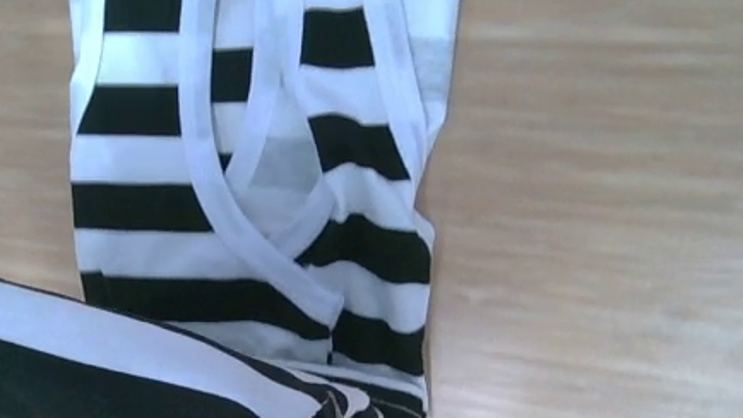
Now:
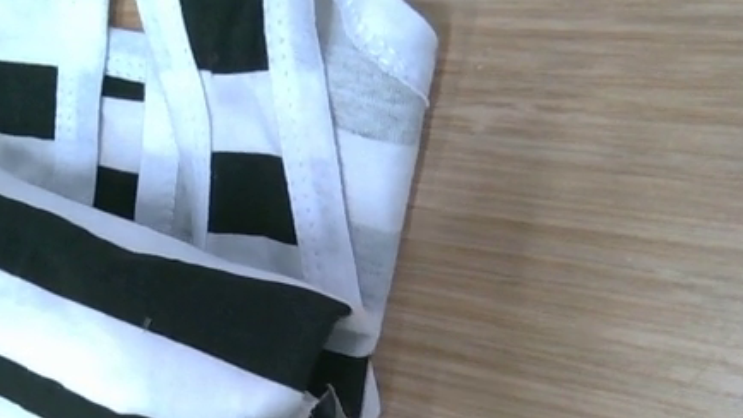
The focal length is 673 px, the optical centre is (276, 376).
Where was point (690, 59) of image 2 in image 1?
[580, 273]
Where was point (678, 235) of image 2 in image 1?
[580, 362]
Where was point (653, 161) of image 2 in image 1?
[564, 323]
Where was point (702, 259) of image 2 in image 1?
[593, 374]
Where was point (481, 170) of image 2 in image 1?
[470, 323]
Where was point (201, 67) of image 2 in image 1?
[300, 262]
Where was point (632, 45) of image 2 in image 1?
[550, 264]
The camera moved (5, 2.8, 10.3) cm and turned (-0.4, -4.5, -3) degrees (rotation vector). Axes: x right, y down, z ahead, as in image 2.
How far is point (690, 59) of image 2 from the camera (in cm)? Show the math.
Match in image 1: (580, 273)
Lens distortion: small
With the camera's turn undone = (580, 273) rotated by (0.4, 4.5, 3) degrees = (652, 282)
Parallax in y = 282 - 59 = 223 px
Pixels from centre = 282 - 376 = -94 px
Depth = (focal length * move down - pixels from centre * move ahead) / parallax = (673 * 2.8 - (-94) * 10.3) / 223 = (1884.4 - (-968.2)) / 223 = 2852.6 / 223 = 12.8 cm
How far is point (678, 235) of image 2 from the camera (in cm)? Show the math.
Match in image 1: (580, 362)
Lens distortion: small
With the camera's turn undone = (580, 362) rotated by (0.4, 4.5, 3) degrees = (647, 375)
Parallax in y = 375 - 235 = 140 px
Pixels from centre = 375 - 376 = -1 px
Depth = (focal length * move down - pixels from centre * move ahead) / parallax = (673 * 2.8 - (-1) * 10.3) / 140 = (1884.4 - (-10.3)) / 140 = 1894.7 / 140 = 13.5 cm
